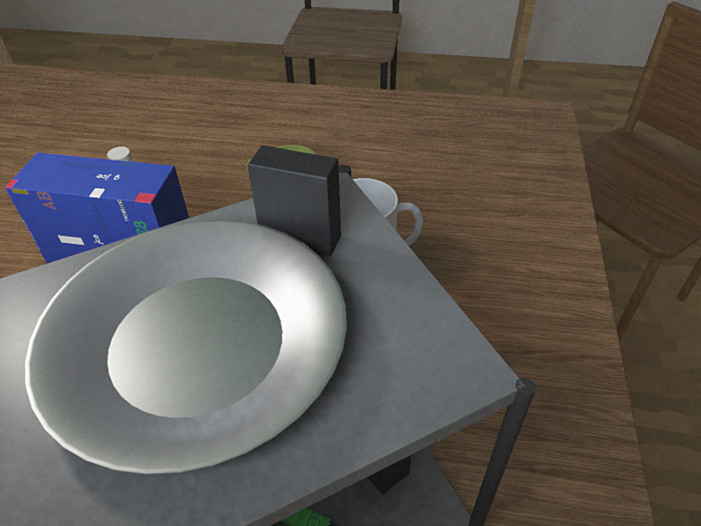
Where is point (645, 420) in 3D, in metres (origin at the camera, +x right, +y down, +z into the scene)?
(0.832, 0.444, 1.659)

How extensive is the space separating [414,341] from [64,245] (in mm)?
443

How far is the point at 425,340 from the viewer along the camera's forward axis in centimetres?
41.0

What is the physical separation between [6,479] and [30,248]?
23.07 inches

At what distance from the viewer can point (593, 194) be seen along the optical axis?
163.9cm

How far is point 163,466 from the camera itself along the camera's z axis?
12.80 inches

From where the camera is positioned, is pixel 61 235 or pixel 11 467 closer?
pixel 11 467

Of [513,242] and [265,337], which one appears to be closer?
[265,337]

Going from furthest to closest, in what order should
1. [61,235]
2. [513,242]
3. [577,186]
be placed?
[577,186] → [513,242] → [61,235]

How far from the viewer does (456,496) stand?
22.52 inches

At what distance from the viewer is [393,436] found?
14.18 inches

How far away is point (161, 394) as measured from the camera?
1.241ft

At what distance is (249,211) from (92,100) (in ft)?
2.605

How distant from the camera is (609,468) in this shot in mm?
606

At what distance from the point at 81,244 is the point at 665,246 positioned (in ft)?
4.531

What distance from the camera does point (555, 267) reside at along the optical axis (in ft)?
2.640

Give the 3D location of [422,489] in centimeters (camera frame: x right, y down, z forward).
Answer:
(7.1, 22.2, 57.7)

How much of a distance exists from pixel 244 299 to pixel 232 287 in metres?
0.016

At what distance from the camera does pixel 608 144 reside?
180.4cm

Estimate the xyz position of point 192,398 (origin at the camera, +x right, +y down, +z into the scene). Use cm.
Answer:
(-10.1, 8.7, 37.6)

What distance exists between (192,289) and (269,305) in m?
0.062

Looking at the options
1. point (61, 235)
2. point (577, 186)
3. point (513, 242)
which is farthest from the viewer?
point (577, 186)

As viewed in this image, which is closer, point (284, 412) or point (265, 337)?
point (284, 412)
